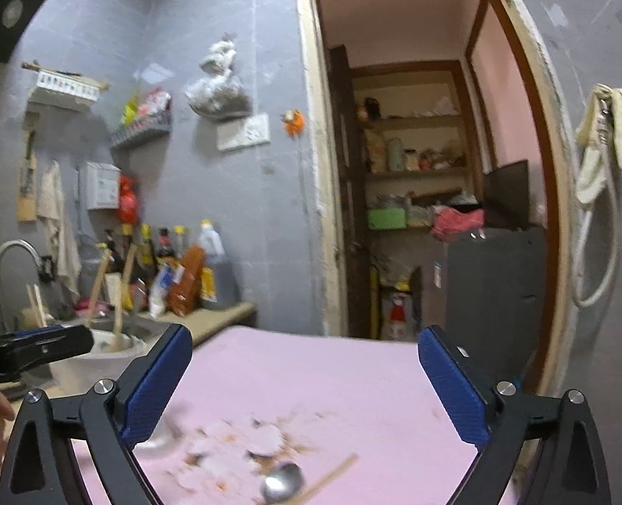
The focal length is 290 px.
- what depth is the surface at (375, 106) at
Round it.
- 183cm
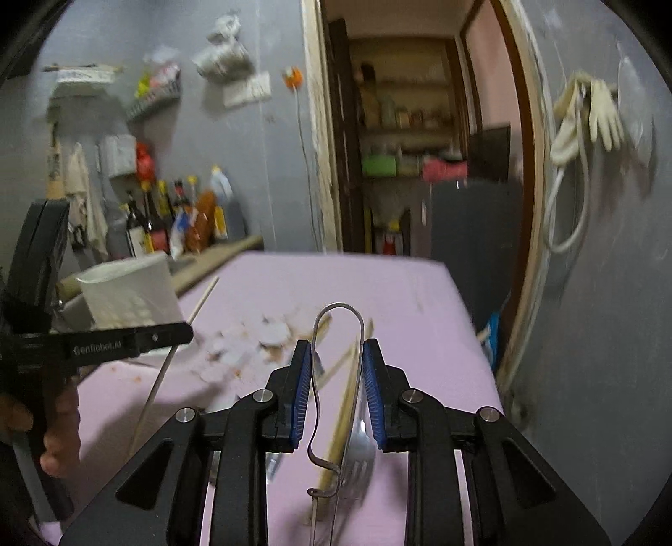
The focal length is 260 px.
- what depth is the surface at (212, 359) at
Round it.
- 27cm
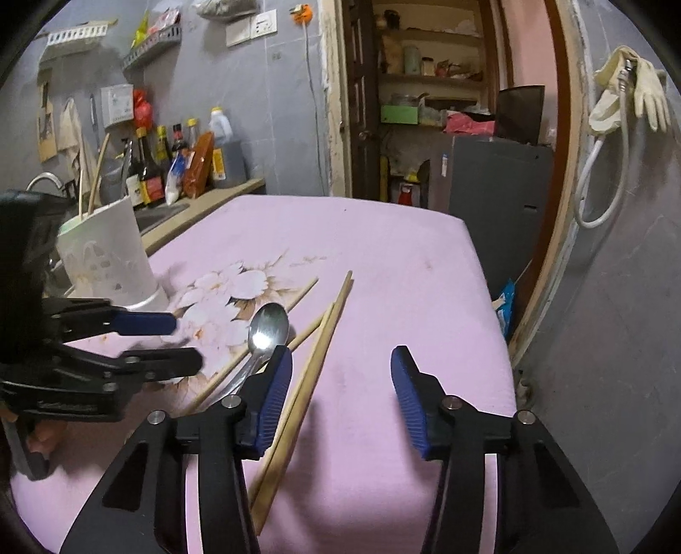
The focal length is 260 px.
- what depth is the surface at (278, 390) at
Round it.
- 10cm
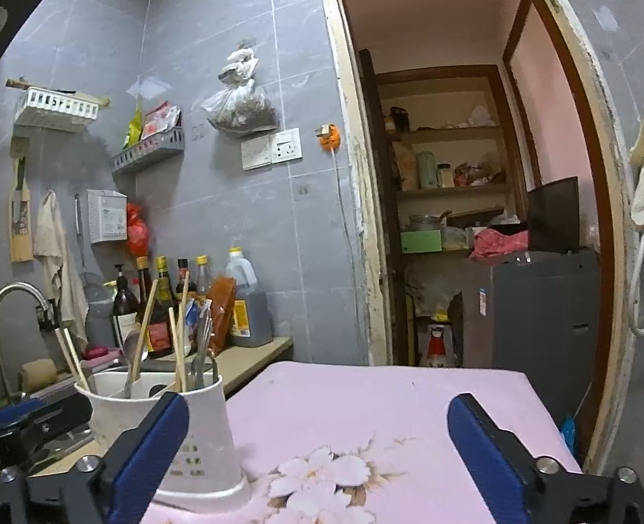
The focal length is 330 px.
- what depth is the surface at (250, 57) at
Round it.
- 79cm
